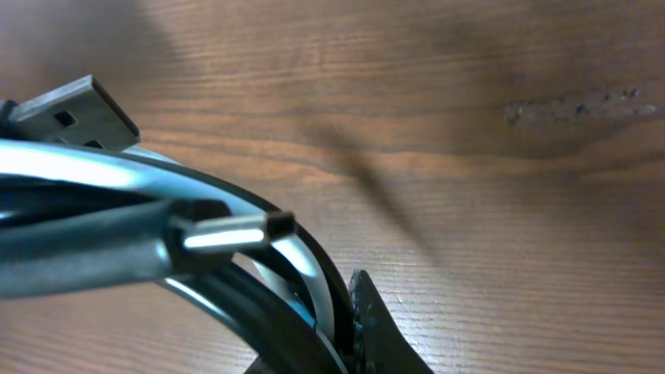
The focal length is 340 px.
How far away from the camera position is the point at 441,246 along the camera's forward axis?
22.4 cm

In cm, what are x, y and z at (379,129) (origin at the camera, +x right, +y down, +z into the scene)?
(3.6, -4.0, 24.2)

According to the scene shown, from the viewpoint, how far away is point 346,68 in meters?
0.253

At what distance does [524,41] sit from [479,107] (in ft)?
0.173

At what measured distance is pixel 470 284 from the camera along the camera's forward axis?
0.217m

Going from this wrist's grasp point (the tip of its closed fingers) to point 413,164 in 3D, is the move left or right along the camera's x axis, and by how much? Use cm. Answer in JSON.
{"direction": "right", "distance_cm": 5.8}

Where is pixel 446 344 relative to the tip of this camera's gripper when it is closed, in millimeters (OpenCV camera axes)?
(76, 68, 123)

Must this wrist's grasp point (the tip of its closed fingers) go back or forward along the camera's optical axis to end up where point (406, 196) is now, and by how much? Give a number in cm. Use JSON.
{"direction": "forward", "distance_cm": 13.8}

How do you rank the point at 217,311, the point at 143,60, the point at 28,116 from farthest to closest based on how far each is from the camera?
the point at 143,60, the point at 28,116, the point at 217,311

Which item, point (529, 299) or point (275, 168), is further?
point (275, 168)

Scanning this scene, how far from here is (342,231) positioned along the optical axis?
0.794 feet

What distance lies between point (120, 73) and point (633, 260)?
41.6 centimetres

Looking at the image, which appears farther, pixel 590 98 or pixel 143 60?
pixel 143 60

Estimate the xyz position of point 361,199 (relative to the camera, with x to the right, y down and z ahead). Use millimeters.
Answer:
(23, 10, 241)

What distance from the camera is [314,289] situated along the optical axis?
3.00 inches

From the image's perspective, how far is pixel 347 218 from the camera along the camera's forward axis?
24.2 centimetres

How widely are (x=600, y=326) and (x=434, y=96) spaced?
0.174 m

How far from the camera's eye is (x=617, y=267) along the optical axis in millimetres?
198

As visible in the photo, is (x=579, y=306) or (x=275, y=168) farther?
(x=275, y=168)

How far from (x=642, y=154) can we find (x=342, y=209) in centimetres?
18.7

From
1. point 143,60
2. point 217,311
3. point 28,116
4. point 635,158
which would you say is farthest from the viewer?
point 143,60

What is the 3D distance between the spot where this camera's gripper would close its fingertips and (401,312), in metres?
0.149

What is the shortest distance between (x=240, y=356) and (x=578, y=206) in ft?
0.832

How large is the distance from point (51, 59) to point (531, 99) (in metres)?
0.431

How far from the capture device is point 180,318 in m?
0.269

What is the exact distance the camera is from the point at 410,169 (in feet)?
0.767

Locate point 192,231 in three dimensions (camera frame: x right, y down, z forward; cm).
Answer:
(-1.9, 0.6, 4.7)
